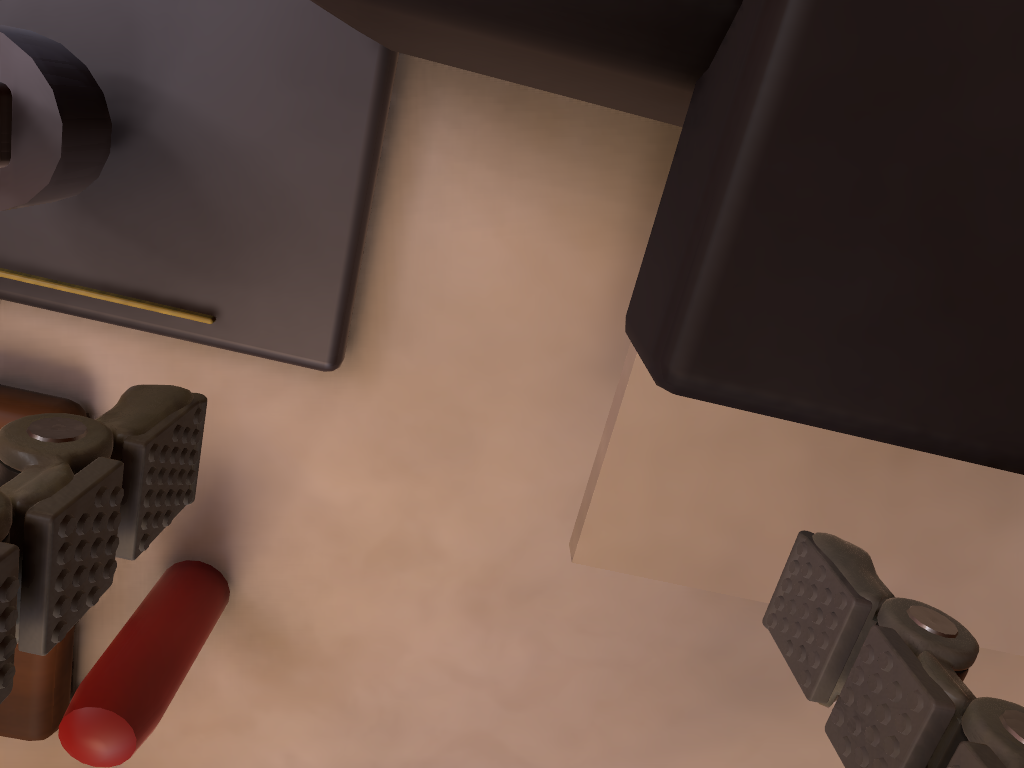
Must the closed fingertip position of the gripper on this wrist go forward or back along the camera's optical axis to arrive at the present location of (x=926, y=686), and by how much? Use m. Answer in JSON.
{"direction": "back", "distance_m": 0.041}

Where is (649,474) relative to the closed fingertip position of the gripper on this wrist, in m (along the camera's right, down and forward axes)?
(0.040, -0.001, 0.055)

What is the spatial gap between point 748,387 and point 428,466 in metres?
0.181

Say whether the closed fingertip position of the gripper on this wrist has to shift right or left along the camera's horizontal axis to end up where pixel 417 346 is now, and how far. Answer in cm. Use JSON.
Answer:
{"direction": "left", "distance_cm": 2.9}

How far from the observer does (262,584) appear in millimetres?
282

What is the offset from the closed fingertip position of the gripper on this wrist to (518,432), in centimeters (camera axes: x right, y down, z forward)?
(0.5, -0.8, 11.5)

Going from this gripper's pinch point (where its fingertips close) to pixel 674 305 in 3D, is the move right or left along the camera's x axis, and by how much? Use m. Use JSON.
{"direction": "right", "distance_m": 0.024}

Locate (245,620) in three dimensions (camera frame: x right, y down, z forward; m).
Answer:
(-0.102, 0.091, 0.287)

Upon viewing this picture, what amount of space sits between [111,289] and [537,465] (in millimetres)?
150

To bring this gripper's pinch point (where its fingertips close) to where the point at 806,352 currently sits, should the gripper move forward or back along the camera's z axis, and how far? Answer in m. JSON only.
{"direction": "back", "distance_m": 0.050}

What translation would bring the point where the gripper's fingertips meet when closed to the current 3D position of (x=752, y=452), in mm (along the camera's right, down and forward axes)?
(67, -7, 53)

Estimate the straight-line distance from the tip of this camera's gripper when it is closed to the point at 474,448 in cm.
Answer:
11.8

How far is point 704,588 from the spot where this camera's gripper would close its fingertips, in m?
0.094

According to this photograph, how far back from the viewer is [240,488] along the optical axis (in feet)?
0.881

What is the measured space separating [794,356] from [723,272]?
1.5 centimetres

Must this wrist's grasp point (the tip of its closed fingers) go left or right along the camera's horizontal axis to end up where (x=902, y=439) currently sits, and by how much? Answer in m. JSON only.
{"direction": "right", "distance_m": 0.056}

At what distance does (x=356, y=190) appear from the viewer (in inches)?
8.81

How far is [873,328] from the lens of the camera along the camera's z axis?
96mm

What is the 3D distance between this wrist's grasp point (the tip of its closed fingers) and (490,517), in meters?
0.128

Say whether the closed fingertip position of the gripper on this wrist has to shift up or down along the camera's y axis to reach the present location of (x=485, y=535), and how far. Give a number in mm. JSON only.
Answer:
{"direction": "down", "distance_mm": 30}
